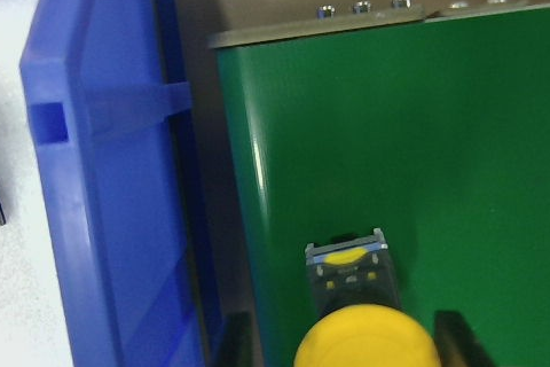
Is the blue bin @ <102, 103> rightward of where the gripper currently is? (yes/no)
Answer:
No.
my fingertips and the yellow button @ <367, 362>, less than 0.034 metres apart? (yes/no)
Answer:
Yes.
